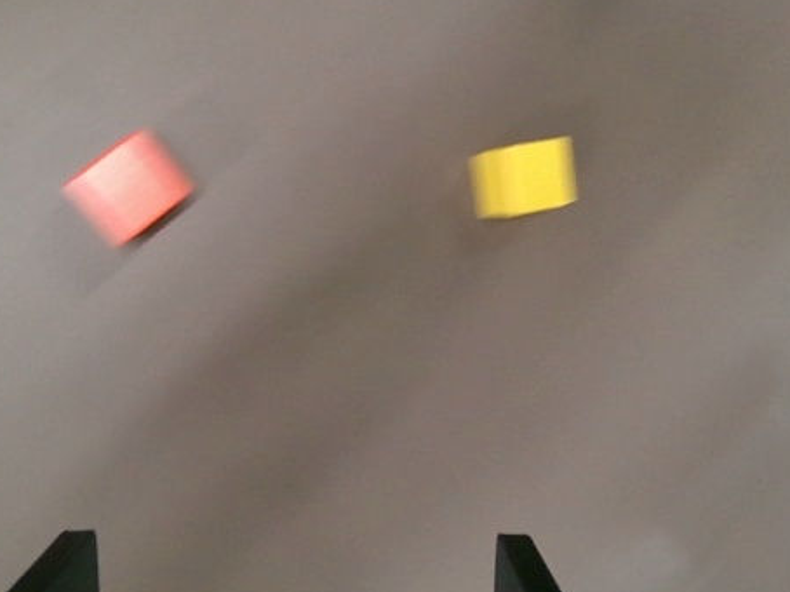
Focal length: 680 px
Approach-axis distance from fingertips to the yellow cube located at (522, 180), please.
14.0 inches
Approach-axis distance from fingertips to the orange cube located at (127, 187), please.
10.2 inches
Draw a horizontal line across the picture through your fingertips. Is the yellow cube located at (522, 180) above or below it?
above
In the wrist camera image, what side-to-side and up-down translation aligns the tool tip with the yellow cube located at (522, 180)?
right by 5.7 inches; up by 4.5 inches
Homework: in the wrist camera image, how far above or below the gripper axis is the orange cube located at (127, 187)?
up by 4.1 inches
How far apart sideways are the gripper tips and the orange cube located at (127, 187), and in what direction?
left by 4.8 inches
